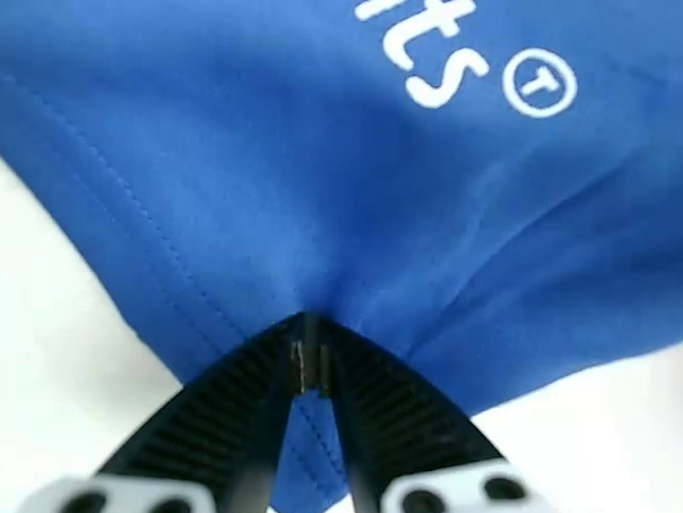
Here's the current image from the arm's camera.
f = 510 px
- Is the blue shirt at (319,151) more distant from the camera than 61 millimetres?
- yes
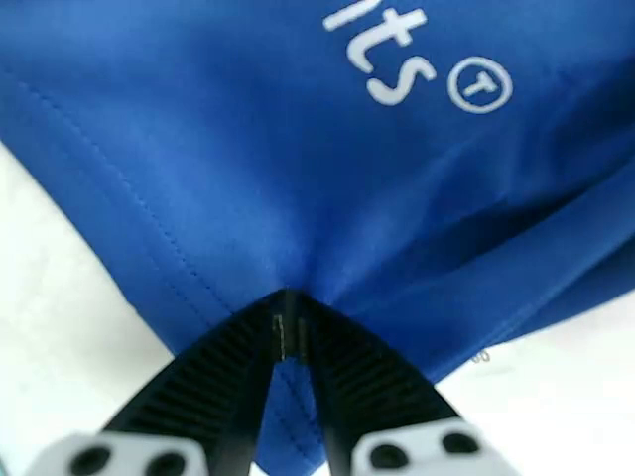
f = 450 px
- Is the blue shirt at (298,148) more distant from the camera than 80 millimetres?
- yes
